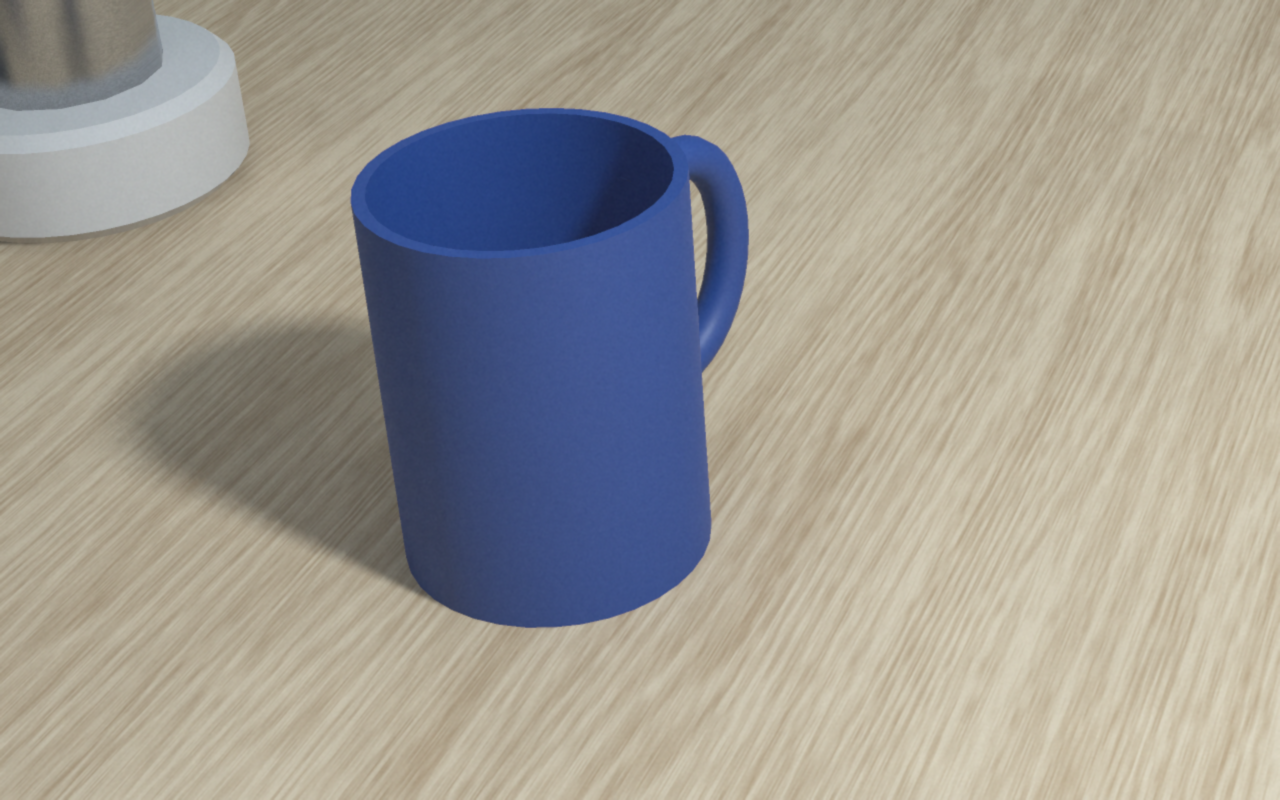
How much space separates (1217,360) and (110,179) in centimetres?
31.7

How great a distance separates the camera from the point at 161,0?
31.73 inches

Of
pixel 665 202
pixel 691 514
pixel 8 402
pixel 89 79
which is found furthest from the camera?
pixel 89 79

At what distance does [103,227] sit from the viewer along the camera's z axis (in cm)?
63.4

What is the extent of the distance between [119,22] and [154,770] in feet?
0.916

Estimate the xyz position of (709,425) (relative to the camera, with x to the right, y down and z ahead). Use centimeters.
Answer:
(1.7, 0.6, 52.8)

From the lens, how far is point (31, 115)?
63.3 cm

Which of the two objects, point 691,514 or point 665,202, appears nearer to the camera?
point 665,202

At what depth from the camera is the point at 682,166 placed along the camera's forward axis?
44.5 cm

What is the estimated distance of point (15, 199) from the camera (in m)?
0.628

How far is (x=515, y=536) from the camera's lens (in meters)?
0.452

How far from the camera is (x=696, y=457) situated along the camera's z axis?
0.468 m

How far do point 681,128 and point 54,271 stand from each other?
196 mm

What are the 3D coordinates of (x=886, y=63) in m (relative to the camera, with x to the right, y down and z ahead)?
(0.081, -0.111, 0.708)

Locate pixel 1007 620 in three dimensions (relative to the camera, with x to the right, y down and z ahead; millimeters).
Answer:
(78, 47, 455)

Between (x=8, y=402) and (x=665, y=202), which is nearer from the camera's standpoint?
(x=665, y=202)

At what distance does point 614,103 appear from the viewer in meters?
0.696

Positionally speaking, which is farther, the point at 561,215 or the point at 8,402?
the point at 8,402

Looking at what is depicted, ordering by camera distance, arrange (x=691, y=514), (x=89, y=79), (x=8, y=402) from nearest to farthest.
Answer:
(x=691, y=514) < (x=8, y=402) < (x=89, y=79)

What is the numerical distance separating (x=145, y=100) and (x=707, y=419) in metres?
0.215

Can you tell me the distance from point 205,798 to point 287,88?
354 millimetres

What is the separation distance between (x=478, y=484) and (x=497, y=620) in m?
0.035

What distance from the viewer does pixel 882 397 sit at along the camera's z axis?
1.750 ft
